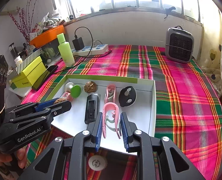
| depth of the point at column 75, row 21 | 46.0 cm |
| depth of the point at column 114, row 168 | 10.5 cm |
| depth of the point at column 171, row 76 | 22.9 cm |
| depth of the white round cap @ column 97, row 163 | 10.2 cm |
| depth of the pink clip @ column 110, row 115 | 12.0 cm |
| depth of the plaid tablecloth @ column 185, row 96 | 17.2 cm |
